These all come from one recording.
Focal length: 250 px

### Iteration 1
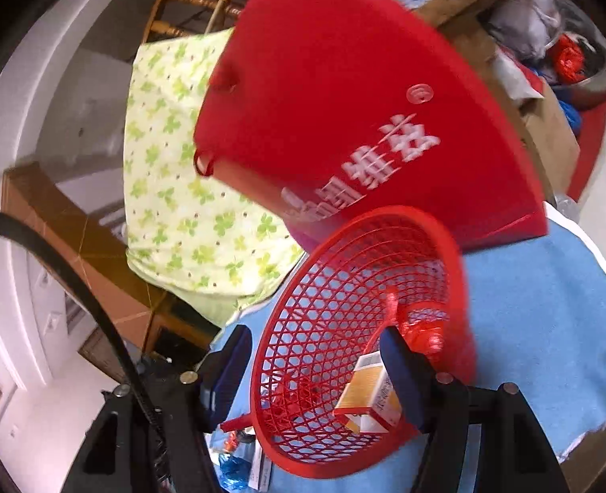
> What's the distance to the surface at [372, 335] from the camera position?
0.305 meters

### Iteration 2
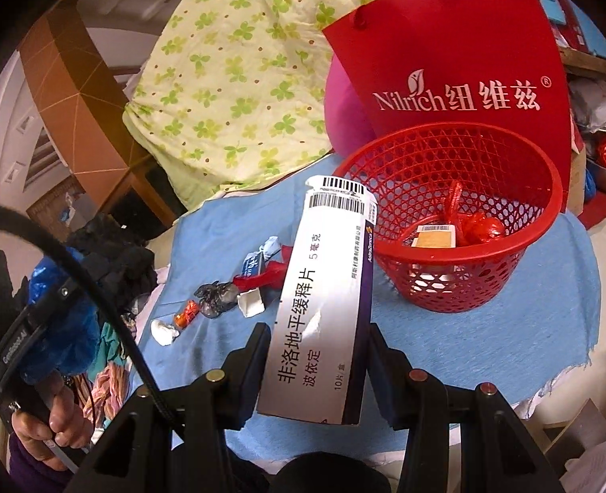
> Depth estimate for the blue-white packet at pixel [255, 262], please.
0.399 meters
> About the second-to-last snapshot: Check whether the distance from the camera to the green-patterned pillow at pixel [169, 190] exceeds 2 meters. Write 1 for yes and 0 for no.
0
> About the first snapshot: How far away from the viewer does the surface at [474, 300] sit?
0.231 meters
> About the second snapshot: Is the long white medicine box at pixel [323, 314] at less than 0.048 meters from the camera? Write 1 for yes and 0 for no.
0
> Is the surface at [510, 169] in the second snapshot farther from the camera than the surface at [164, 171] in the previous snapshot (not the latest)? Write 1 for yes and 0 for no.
0
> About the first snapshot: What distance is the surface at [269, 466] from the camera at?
0.316 meters
